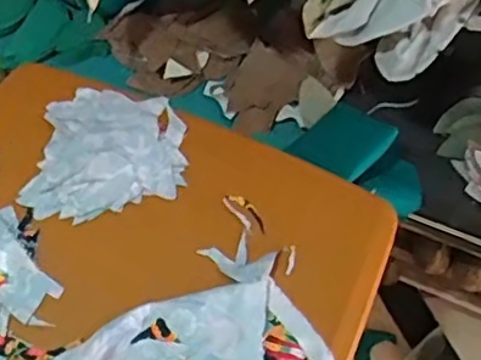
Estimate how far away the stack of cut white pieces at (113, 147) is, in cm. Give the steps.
Edges: (24, 186), (185, 185)
True size ~ 17.1 cm
Size in pixels = sqrt((185 - 24)**2 + (186 - 185)**2) = 161 px
Focal length ~ 720 px
Depth = focal length * true size / size in pixels = 720 * 17.1 / 161 = 76.5 cm
